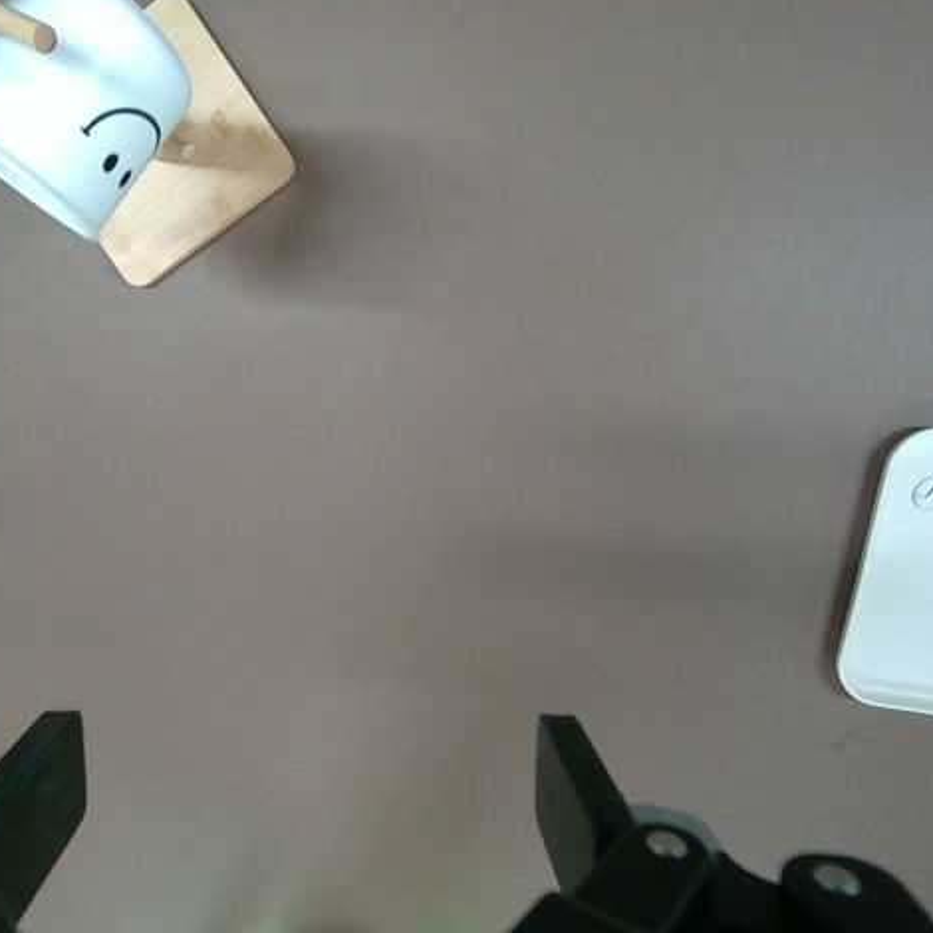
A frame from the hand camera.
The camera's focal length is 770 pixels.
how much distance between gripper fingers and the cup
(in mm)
268 mm

